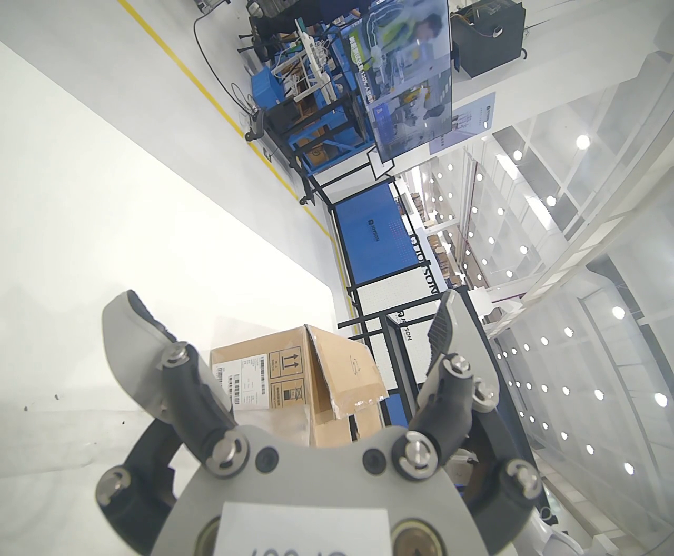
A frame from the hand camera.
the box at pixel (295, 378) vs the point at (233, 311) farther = point at (233, 311)
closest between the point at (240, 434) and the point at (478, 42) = point at (240, 434)
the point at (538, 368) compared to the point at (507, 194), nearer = point at (507, 194)
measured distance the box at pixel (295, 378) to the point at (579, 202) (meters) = 4.99
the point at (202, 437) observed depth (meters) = 0.06
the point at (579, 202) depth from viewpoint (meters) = 3.37
